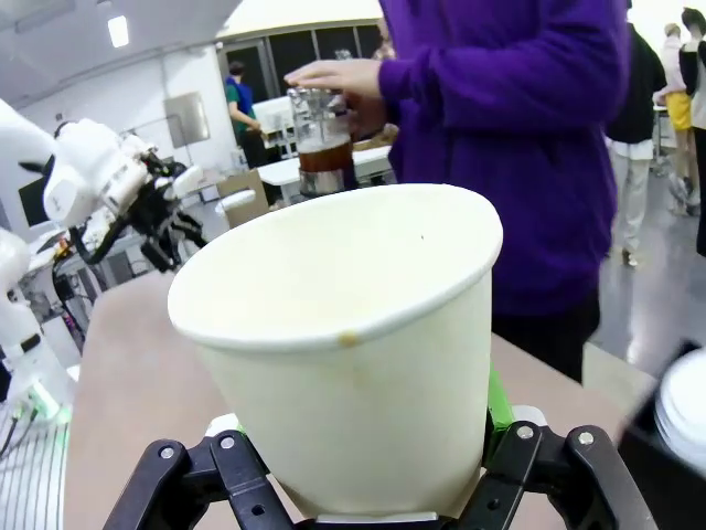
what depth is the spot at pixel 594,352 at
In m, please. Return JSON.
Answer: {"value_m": 1.62}
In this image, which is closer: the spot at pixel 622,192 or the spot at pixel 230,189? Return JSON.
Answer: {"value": "spot at pixel 230,189"}
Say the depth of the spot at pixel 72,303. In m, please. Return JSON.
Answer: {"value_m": 1.94}
